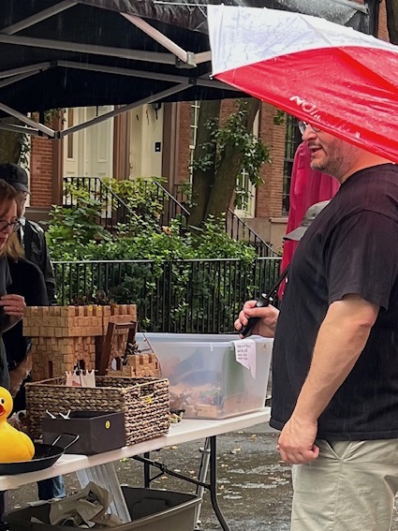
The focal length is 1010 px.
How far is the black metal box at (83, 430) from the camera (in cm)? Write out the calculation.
Endpoints: (41, 433), (125, 433)
Real size ≈ 31.9 cm
Size in pixels = 125 − 41 = 84 px
Depth = focal length × real size ÷ size in pixels = 1010 × 31.9 ÷ 84 = 383.6 cm
